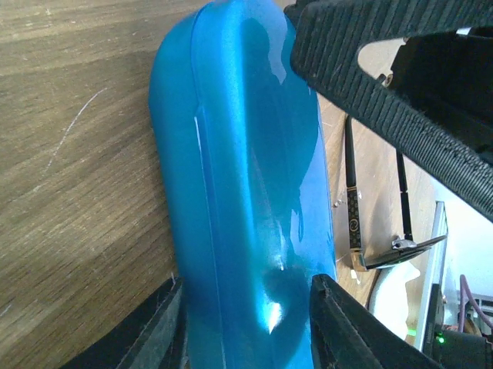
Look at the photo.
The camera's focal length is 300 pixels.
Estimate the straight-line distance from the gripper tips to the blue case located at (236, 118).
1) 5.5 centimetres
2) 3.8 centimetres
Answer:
1
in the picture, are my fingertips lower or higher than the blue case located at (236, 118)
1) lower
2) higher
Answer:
1
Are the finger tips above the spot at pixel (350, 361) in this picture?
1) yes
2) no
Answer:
1
